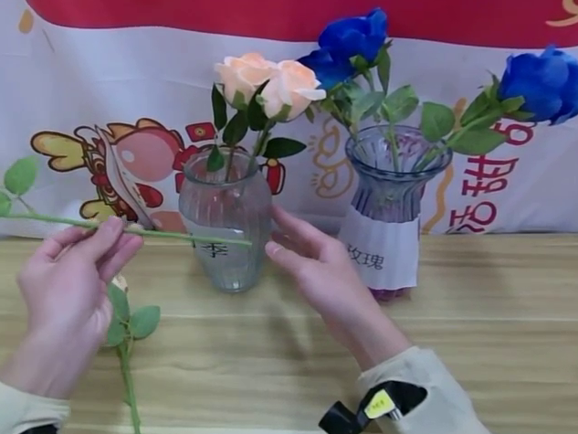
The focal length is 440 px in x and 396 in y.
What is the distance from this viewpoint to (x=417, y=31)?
18.73 inches

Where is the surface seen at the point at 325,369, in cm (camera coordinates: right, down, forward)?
(3.8, 18.1, 48.1)

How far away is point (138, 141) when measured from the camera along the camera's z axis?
543mm

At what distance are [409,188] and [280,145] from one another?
0.137 m

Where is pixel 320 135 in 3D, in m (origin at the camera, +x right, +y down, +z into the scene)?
(0.039, -0.114, 0.557)

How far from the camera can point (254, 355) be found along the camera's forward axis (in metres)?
0.492

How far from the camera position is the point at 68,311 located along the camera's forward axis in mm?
321

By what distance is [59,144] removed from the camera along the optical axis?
567 mm

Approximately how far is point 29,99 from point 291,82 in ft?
1.183

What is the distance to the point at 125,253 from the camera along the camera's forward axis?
0.397 metres

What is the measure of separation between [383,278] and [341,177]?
17.1 cm

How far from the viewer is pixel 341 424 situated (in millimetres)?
342

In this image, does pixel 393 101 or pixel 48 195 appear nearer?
pixel 393 101

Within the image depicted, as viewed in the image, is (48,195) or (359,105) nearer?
(359,105)

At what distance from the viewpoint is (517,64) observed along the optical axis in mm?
376

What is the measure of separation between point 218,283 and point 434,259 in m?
0.295

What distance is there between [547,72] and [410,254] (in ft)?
0.767

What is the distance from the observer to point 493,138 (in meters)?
0.441

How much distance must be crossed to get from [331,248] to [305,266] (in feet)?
0.122

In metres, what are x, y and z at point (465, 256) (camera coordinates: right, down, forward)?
(0.237, 0.059, 0.623)
